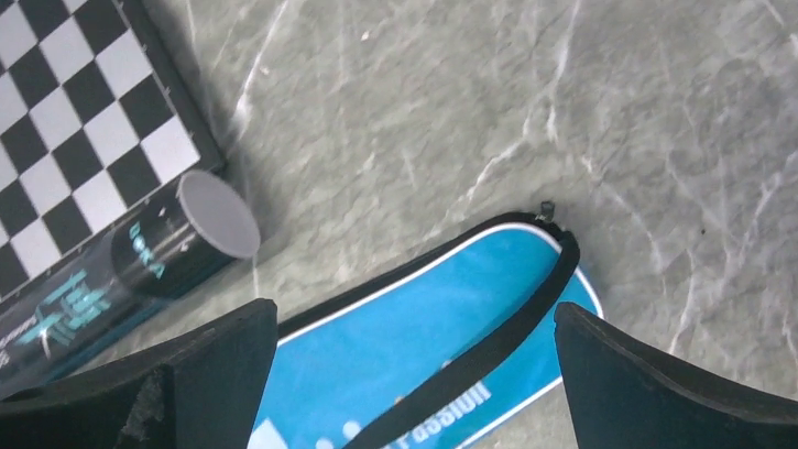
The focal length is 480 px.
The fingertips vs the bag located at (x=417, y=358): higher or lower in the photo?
higher

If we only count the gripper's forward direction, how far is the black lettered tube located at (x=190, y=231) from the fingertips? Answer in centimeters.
11.0 centimeters

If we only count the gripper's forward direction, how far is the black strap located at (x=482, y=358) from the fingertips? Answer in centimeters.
5.0 centimeters

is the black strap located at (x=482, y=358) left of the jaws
no

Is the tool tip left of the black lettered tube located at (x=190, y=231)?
no

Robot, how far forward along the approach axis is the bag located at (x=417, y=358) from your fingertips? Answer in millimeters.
56 millimeters

